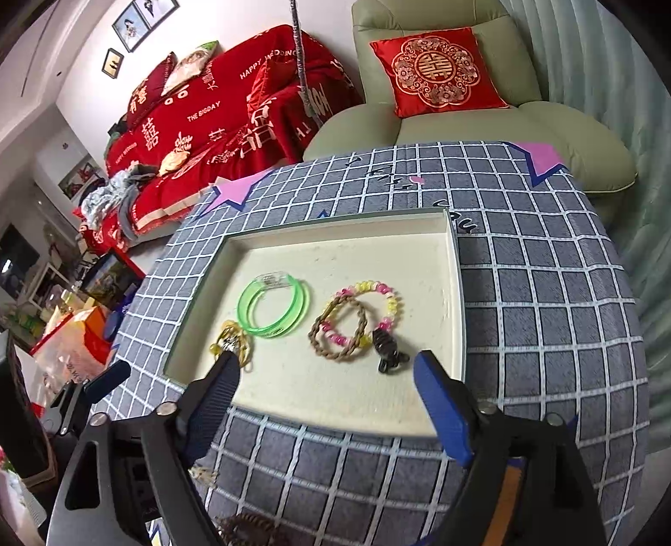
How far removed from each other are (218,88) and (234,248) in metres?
1.523

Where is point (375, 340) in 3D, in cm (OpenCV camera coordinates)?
(3.2, 5.4, 20.6)

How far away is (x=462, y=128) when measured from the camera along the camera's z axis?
24.15 inches

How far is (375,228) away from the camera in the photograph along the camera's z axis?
11.43 inches

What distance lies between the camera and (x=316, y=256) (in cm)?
30.9

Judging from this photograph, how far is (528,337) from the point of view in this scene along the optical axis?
0.579ft

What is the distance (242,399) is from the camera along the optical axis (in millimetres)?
225

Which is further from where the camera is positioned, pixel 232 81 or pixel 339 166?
pixel 232 81

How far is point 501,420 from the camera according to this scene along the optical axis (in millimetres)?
62

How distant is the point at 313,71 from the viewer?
1.035 metres

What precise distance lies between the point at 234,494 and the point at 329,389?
142mm

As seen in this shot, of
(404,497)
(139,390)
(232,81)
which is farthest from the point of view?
(232,81)

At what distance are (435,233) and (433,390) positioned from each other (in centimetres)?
21.7

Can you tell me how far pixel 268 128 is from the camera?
0.802 m

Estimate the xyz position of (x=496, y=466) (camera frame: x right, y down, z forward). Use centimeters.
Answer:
(4.3, 4.9, 4.5)

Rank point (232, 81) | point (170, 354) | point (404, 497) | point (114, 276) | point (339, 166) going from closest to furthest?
point (404, 497) → point (170, 354) → point (339, 166) → point (114, 276) → point (232, 81)

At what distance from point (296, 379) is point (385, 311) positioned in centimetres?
10.2

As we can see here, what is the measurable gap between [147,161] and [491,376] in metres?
2.527

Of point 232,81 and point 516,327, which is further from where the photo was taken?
point 232,81

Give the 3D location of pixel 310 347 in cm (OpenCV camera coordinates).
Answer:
(-2.3, 6.9, 23.7)

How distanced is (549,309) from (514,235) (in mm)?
95

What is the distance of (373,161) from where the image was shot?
1.349ft
